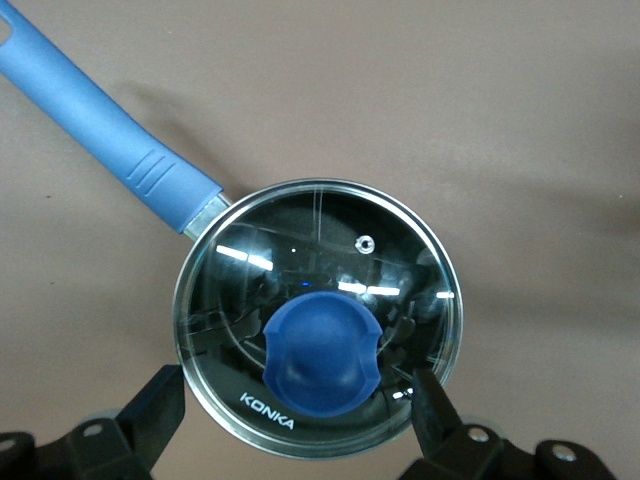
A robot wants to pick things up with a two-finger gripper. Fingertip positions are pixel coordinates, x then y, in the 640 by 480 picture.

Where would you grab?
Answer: [[252, 333], [396, 340]]

